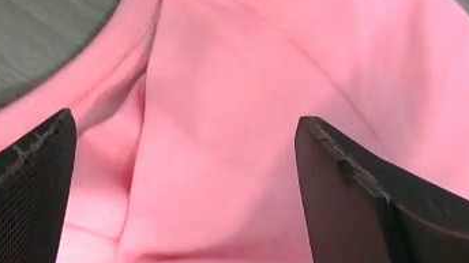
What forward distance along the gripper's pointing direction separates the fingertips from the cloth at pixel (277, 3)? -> 7.6 cm ahead.
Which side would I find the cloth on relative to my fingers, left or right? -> Pretty sure it's right.
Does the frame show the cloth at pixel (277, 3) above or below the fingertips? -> The cloth at pixel (277, 3) appears above the fingertips in the frame.
